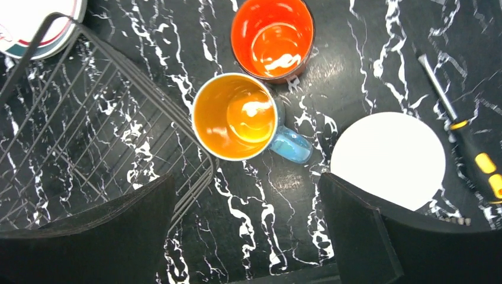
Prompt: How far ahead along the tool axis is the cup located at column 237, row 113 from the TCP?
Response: About 11.7 centimeters, forward only.

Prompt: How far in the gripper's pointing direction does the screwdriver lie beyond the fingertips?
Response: The screwdriver is 7.6 centimeters ahead.

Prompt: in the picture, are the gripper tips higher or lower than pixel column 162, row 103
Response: The gripper tips are lower in the picture.

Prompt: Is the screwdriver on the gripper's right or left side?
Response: My answer: right.

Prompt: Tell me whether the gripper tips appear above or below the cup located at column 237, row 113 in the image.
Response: The gripper tips appear below the cup located at column 237, row 113 in the image.

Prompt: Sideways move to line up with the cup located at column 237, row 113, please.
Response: 0.5 centimeters to the left, roughly.

